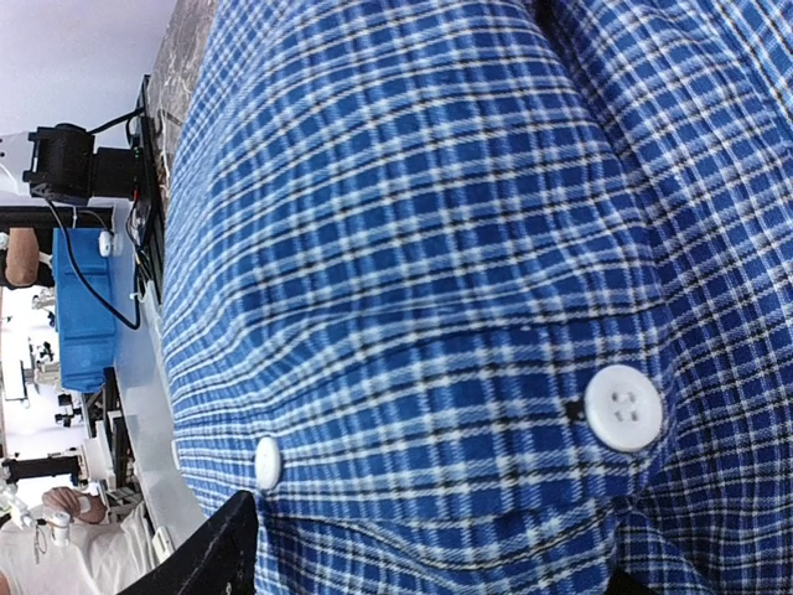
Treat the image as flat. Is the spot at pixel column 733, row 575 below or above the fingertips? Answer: below
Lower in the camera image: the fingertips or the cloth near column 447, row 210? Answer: the fingertips
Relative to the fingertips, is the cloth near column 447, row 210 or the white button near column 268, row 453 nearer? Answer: white button
